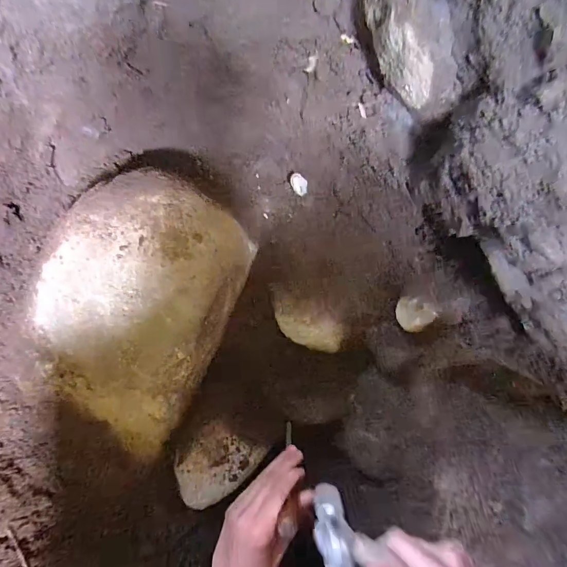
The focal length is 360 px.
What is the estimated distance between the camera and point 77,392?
422 millimetres

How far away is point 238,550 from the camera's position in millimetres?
356

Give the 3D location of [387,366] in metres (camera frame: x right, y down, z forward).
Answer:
(0.149, 0.119, 0.513)

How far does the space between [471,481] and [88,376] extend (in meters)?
0.507

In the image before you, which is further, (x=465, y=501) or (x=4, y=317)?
(x=465, y=501)

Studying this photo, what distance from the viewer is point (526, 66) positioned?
0.270 m

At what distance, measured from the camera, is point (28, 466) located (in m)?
0.432

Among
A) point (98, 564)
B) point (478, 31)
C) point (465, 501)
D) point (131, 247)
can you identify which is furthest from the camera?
point (465, 501)

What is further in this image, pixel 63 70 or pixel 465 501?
pixel 465 501

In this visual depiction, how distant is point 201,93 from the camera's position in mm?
439

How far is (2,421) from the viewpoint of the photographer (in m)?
0.435

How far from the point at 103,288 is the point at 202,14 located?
1.042 ft

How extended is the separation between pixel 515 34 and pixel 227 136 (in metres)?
0.329

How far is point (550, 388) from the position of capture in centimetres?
42.1

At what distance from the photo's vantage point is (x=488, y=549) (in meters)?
0.467

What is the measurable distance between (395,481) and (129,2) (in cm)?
65.5

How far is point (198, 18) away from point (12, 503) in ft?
1.916

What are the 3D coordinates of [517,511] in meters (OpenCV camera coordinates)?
(0.299, 0.291, 0.457)

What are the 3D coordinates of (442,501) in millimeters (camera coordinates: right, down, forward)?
(217, 297, 487)

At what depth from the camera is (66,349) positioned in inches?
16.03

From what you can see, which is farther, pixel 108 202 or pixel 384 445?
pixel 384 445

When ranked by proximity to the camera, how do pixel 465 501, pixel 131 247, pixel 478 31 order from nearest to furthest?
pixel 478 31, pixel 131 247, pixel 465 501

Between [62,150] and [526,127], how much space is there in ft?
1.566
